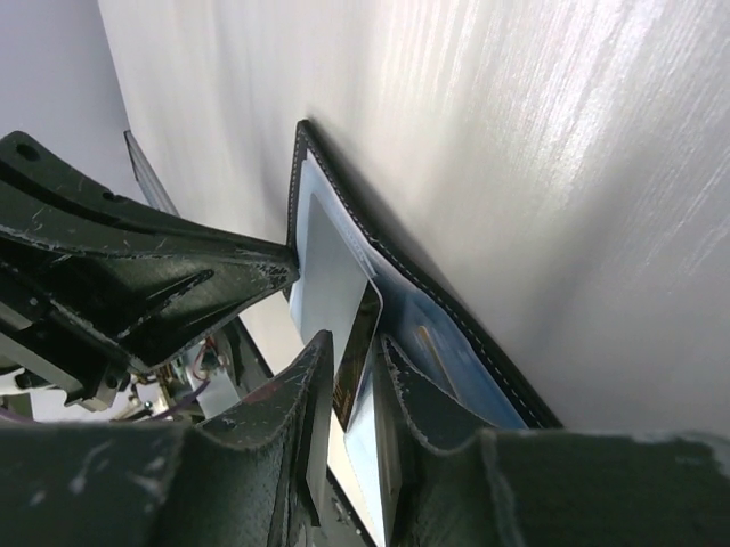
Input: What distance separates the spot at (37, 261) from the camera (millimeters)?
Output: I'd say 165 mm.
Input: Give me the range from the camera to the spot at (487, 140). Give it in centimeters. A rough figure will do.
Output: Maybe 9 cm.
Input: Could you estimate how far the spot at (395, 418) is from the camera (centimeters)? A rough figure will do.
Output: Around 8 cm.
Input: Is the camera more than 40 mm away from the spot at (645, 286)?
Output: Yes.
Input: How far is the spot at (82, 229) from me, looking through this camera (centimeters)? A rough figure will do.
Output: About 17 cm from the camera.
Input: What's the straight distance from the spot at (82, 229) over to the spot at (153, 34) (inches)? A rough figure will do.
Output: It comes to 8 in.
